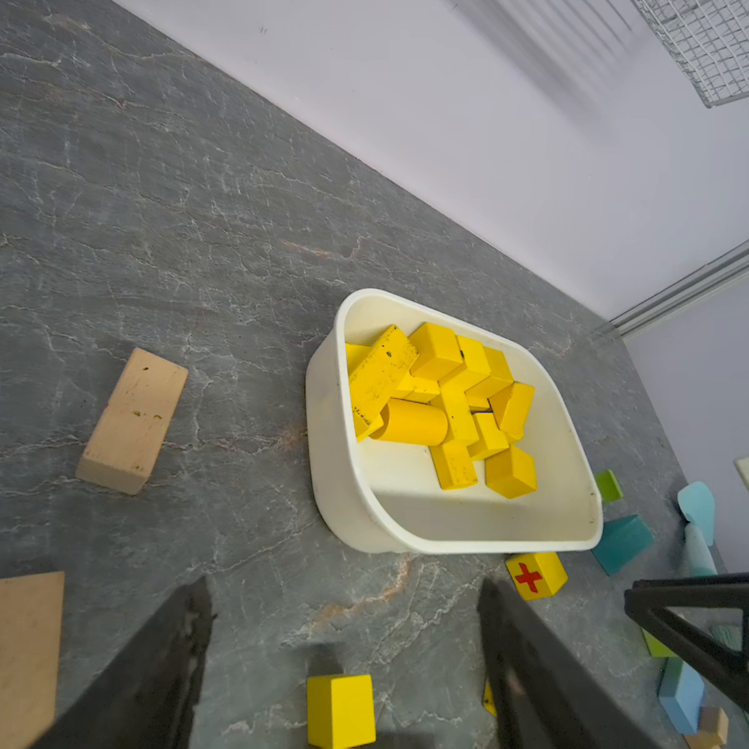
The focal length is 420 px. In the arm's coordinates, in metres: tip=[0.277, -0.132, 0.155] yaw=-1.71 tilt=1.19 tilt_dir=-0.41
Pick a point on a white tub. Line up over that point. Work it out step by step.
White tub: at (389, 521)
Where the gripper would land: (157, 653)
Gap right in the picture ≈ 0.082 m
Gap up in the picture ≈ 0.051 m
Picture right, in the arm's axes = (cos(yaw), sin(yaw)) = (cos(-1.71), sin(-1.71)) = (-0.139, -0.990)
Picture up, in the arm's axes = (-sin(yaw), cos(yaw)) = (0.990, -0.139)
Move = gap right · picture right + gap up · picture up = 0.082 · (-0.139, -0.990) + 0.051 · (0.990, -0.139) = (0.039, -0.088) m
Target = tip + move = (0.277, -0.132) + (0.039, -0.088) = (0.316, -0.220) m
Length of the move = √(0.039² + (-0.088)²) = 0.096 m
Lined up to begin with (within 0.02 m)? 0.096 ≥ 0.02, so no
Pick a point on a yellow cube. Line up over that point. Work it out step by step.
Yellow cube: at (339, 695)
Where the gripper would land: (157, 653)
Gap right in the picture ≈ 0.082 m
Gap up in the picture ≈ -0.015 m
Picture right, in the arm's axes = (cos(yaw), sin(yaw)) = (cos(-1.71), sin(-1.71)) = (-0.139, -0.990)
Picture up, in the arm's axes = (-sin(yaw), cos(yaw)) = (0.990, -0.139)
Move = gap right · picture right + gap up · picture up = 0.082 · (-0.139, -0.990) + (-0.015) · (0.990, -0.139) = (-0.026, -0.079) m
Target = tip + move = (0.277, -0.132) + (-0.026, -0.079) = (0.251, -0.211) m
Length of the move = √((-0.026)² + (-0.079)²) = 0.083 m
Lined up to begin with (within 0.02 m)? 0.083 ≥ 0.02, so no
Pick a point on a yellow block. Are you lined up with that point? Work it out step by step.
Yellow block: at (510, 466)
Where the gripper would land: (157, 653)
Gap right in the picture ≈ 0.244 m
Gap up in the picture ≈ 0.131 m
Picture right, in the arm's axes = (cos(yaw), sin(yaw)) = (cos(-1.71), sin(-1.71)) = (-0.139, -0.990)
Picture up, in the arm's axes = (-sin(yaw), cos(yaw)) = (0.990, -0.139)
Move = gap right · picture right + gap up · picture up = 0.244 · (-0.139, -0.990) + 0.131 · (0.990, -0.139) = (0.096, -0.260) m
Target = tip + move = (0.277, -0.132) + (0.096, -0.260) = (0.373, -0.392) m
Length of the move = √(0.096² + (-0.260)²) = 0.277 m
Lined up (within 0.02 m)? 0.277 ≥ 0.02, so no
